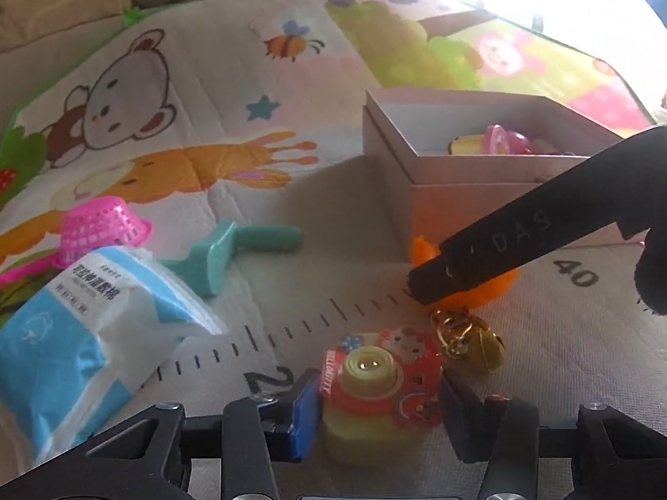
Estimate depth: the pink strainer at pixel column 99, row 223. No need to be exact. 25 cm
Tell me the actual length of the gold keychain at pixel column 465, row 337. No need to be exact. 4 cm
What's the depth to the pink box at pixel column 436, row 194? No need to be exact. 24 cm
Tell me how wide the gold keychain at pixel column 465, row 337 is. No need to be exact. 2 cm
Checking: how far is the gold keychain at pixel column 465, row 337 from my camera right now? No need to be exact. 20 cm
